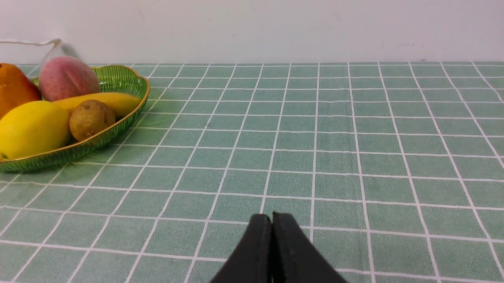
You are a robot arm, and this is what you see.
How wide is the olive-brown kiwi-like fruit, for grasping purposes? (Unit: m)
Answer: 0.052 m
distance camera the green gold-rimmed plate
(Unit: m)
Answer: 0.557 m
Tell me the distance between the camera and the olive-brown kiwi-like fruit. (Unit: m)
Answer: 0.420 m
